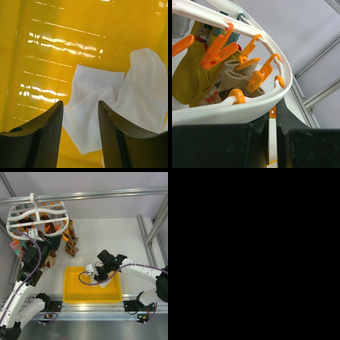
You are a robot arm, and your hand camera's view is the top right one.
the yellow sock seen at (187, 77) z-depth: 25.0 centimetres
